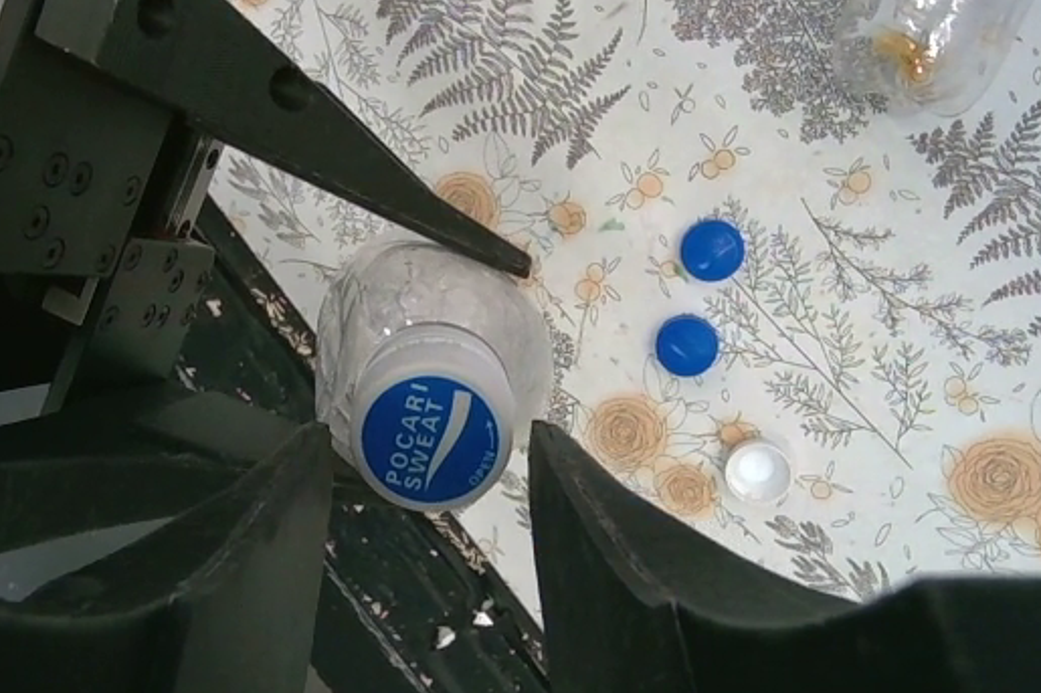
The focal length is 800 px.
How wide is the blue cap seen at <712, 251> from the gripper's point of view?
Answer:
I'd say 3.0 centimeters.
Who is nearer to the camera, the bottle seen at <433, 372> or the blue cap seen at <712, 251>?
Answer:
Pretty sure it's the bottle.
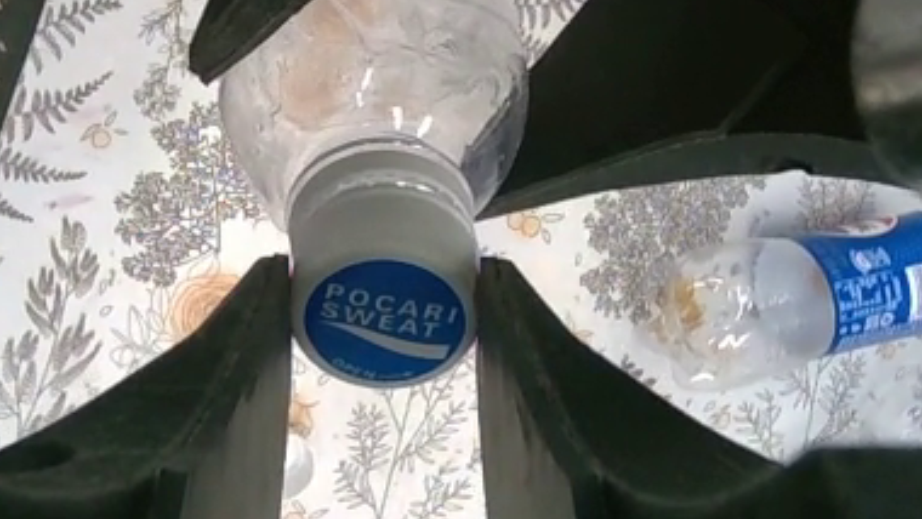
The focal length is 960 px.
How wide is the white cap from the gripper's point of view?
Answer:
I'd say 2.7 centimeters.
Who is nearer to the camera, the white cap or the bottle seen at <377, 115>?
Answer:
Pretty sure it's the white cap.
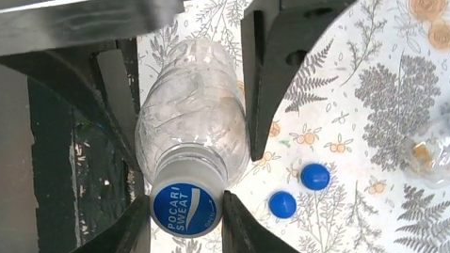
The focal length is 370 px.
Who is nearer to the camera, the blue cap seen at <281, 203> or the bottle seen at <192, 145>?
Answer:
Pretty sure it's the bottle.
